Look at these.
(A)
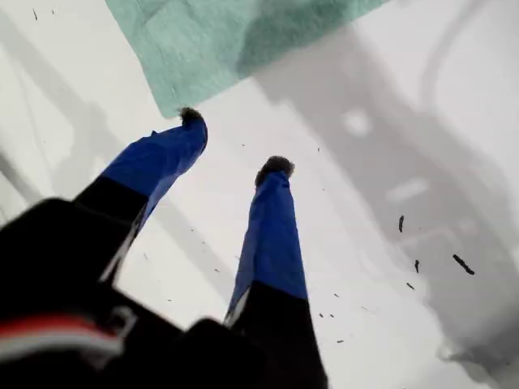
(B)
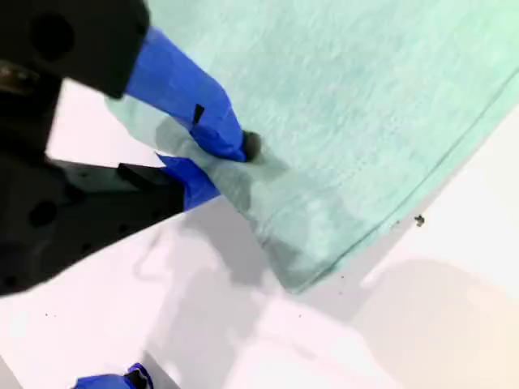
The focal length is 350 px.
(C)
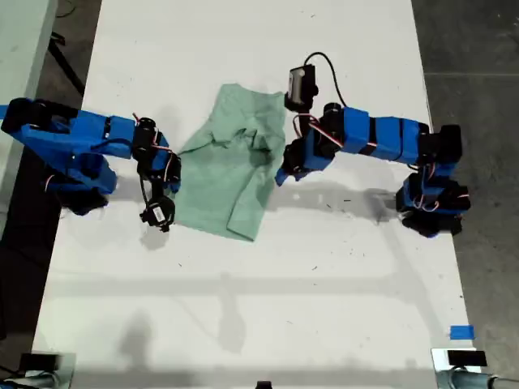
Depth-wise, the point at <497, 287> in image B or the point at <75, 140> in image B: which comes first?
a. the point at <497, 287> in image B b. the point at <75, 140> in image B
a
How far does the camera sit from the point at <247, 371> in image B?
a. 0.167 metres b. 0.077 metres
a
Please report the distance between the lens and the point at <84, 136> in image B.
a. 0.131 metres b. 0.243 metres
b
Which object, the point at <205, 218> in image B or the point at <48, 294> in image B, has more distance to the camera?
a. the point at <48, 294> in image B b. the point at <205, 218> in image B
a
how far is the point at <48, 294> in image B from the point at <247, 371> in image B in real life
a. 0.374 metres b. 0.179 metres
b
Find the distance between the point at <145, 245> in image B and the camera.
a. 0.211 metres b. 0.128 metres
a
